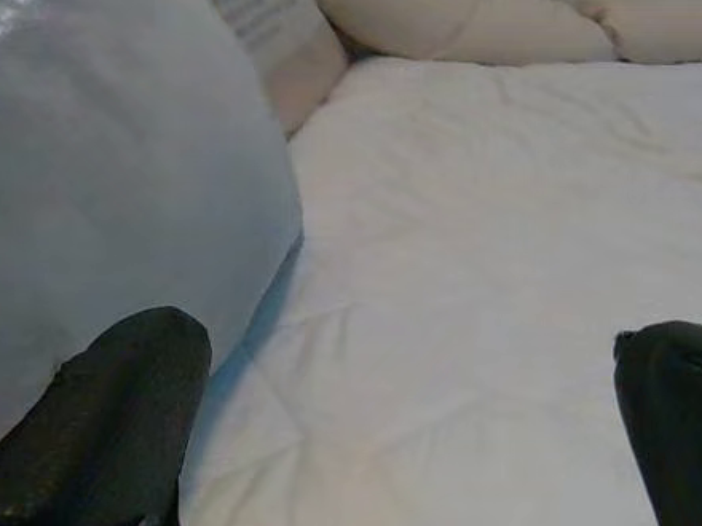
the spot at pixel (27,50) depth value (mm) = 265
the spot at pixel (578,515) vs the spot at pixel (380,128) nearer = spot at pixel (578,515)
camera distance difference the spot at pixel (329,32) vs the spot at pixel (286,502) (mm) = 766
